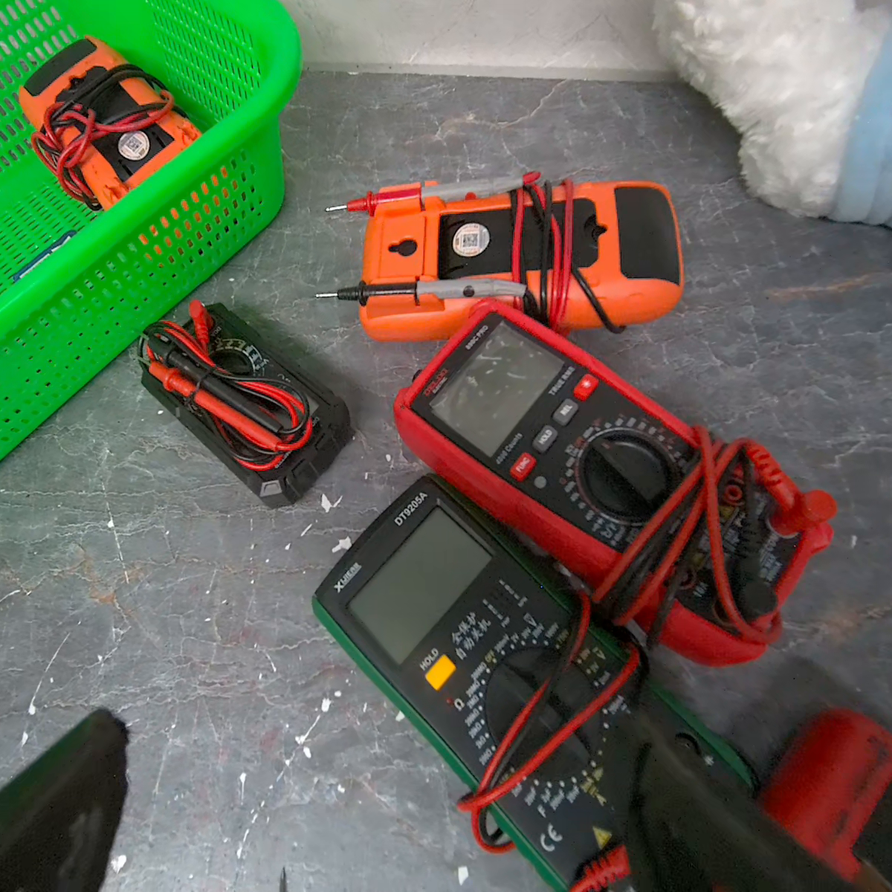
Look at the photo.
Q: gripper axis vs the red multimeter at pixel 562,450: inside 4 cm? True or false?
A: False.
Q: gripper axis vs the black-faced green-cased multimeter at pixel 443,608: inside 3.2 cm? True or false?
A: False.
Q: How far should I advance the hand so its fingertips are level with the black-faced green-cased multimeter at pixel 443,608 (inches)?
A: 4.1 in.
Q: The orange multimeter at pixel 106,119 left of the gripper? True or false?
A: True.
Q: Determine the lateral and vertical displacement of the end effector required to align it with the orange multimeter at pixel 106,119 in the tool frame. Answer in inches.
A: Left 7.1 in and up 4.8 in.
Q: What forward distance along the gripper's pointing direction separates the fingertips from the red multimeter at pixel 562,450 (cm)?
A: 13.2 cm.
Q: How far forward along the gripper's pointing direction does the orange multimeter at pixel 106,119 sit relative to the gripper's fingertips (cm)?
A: 32.2 cm.
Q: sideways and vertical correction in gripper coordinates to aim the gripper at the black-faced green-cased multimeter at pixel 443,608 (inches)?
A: Right 1.1 in and down 2.7 in.
